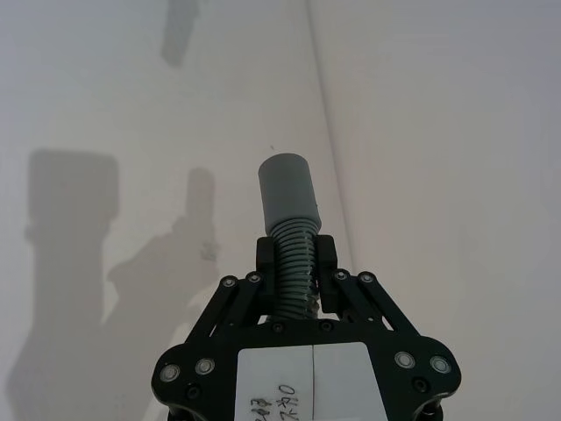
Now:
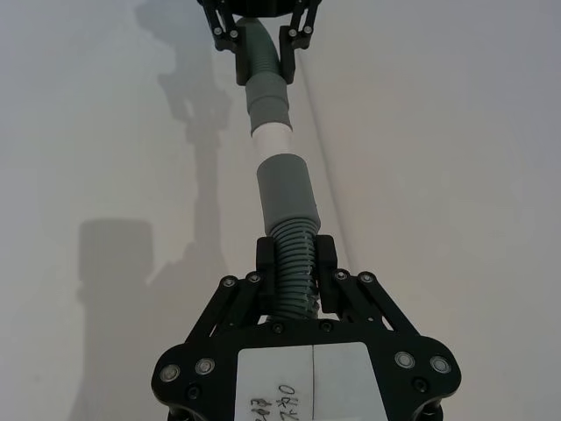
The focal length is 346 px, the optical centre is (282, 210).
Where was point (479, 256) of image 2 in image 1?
[461, 150]
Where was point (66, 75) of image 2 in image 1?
out of view
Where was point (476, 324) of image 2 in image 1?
[450, 211]
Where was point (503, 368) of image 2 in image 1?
[468, 246]
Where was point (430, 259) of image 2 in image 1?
[416, 153]
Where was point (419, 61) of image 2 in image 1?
out of view
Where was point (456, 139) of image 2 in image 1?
[455, 35]
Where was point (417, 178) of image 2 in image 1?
[412, 75]
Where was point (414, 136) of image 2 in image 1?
[413, 32]
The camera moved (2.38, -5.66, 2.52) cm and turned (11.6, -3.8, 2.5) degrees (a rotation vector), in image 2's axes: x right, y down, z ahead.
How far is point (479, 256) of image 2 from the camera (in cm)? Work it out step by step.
Match in image 1: (461, 150)
Lens distortion: small
Without the rotation = (461, 150) rotated by (-11.6, 3.8, -2.5) degrees = (486, 211)
Shift in y = 211 - 256 = -45 px
Pixels from centre = 211 - 210 = 1 px
Depth = (focal length × move down - pixels from centre × move ahead) / shift = (346 × (-5.66) - 1 × 2.52) / (-45) = (-1958.36 - 2.52) / (-45) = -1960.88 / (-45) = 43.6 cm
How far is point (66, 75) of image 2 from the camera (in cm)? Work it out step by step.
Match in image 1: out of view, so can't triangulate
Depth ≈ 31.5 cm
